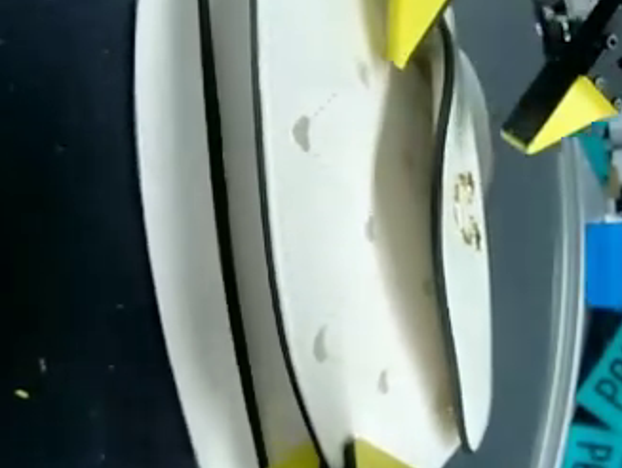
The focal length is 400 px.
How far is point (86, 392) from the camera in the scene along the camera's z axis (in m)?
0.097

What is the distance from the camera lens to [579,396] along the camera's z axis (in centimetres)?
68.3

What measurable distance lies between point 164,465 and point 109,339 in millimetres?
46

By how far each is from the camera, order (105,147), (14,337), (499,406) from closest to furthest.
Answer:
(14,337)
(105,147)
(499,406)

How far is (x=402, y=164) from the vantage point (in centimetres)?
13.0

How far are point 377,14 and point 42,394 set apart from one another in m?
0.151

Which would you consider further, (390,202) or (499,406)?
(499,406)

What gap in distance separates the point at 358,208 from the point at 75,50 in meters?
0.099

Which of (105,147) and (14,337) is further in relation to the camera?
(105,147)

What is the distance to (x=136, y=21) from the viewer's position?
0.368 ft

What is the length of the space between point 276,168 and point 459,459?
0.909ft

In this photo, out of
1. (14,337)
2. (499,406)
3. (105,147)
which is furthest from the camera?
(499,406)

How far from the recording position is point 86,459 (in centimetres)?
9.2

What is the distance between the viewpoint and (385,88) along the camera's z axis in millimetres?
122

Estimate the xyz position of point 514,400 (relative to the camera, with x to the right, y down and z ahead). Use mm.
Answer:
(206, 164, 345)

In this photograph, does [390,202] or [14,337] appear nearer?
[14,337]

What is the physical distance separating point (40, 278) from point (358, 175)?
0.303ft

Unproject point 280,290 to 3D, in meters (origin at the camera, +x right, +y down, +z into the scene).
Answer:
(-0.007, 0.012, 0.085)

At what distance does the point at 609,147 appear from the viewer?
195.9 centimetres

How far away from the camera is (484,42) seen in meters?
0.324

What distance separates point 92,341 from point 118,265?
0.023 meters

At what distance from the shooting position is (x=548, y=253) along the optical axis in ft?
1.447

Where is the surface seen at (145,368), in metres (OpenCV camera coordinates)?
(-0.051, 0.039, 0.111)
